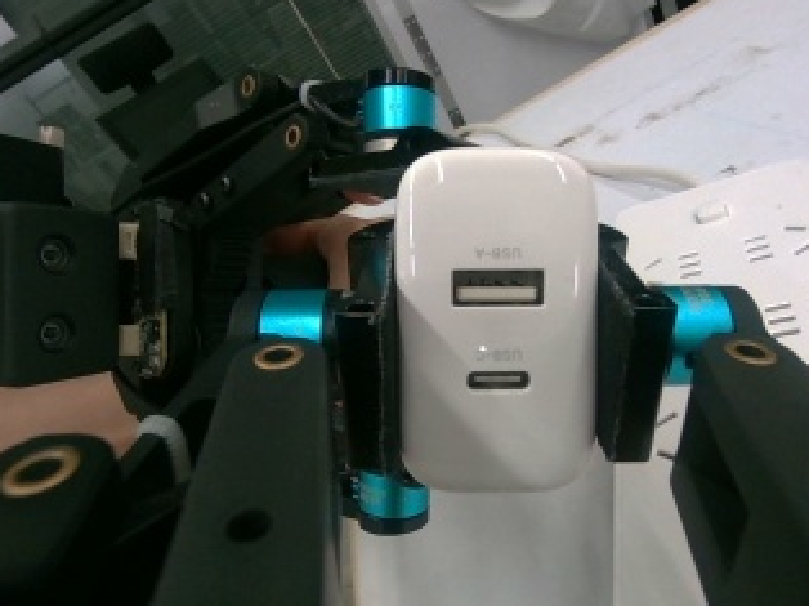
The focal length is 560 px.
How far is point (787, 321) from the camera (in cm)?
18.3
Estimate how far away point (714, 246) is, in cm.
22.9
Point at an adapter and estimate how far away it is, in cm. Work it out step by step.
Location: (495, 207)
Endpoints: (495, 150), (495, 488)
Apparent size = 488 − 150 = 338 px
Physical size ≈ 5.7 cm
Depth = focal length × physical size / apparent size = 560 × 5.7 / 338 = 9.4 cm
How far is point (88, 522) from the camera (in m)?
0.052
